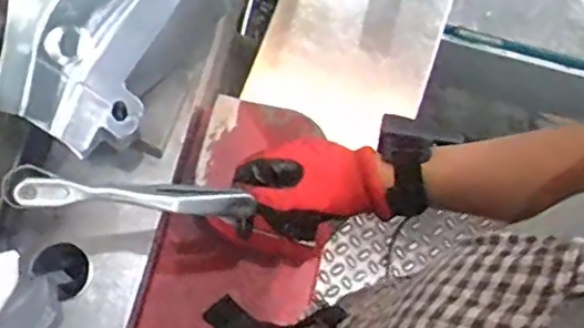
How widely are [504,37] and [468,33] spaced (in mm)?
65

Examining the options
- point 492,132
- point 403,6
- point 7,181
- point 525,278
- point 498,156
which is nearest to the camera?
point 525,278

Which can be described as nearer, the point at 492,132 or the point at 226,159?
the point at 226,159

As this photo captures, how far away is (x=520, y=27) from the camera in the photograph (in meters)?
1.17

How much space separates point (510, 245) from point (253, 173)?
261mm

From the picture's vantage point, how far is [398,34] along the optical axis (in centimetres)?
95.2

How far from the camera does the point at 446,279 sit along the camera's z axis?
0.30 meters

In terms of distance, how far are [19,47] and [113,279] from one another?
21.4 cm

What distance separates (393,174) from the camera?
0.51 meters

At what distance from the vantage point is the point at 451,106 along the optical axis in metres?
1.56

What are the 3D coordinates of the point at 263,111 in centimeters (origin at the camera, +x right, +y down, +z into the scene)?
(-2.7, -4.9, 60.7)

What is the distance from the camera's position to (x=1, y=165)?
0.58m

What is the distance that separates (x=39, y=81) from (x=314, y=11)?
1.549ft

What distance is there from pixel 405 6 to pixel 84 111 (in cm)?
56.3

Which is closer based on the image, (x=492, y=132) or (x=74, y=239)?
(x=74, y=239)

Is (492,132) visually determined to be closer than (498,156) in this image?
No

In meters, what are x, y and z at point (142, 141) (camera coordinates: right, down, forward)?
(-0.135, -0.020, 0.585)

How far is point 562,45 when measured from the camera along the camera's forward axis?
1170mm

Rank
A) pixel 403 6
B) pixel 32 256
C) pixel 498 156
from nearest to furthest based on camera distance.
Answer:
pixel 498 156
pixel 32 256
pixel 403 6

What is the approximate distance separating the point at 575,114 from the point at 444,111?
15.53 inches

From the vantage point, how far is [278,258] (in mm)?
642

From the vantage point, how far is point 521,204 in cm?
49.0

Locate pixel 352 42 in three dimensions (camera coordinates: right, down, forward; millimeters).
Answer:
(84, -170, 928)
